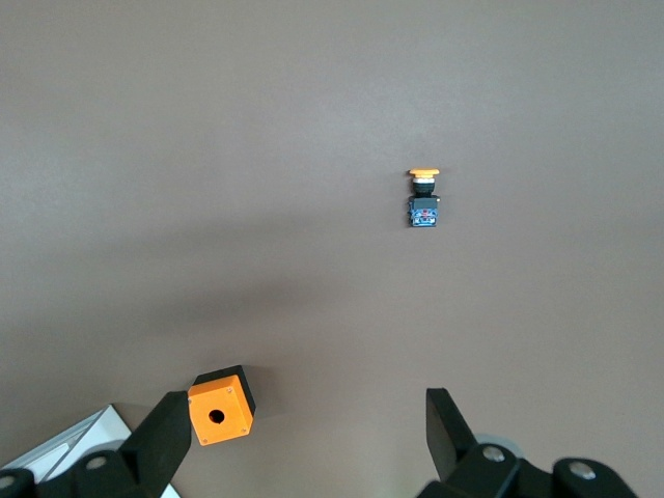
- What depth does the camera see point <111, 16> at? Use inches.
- 19.8 inches
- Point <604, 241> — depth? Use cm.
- 58.0 centimeters
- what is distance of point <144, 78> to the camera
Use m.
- 0.520 meters
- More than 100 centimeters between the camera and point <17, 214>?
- no
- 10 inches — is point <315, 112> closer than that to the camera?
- no
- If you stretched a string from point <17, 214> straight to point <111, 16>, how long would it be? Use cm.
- 29.7 centimeters
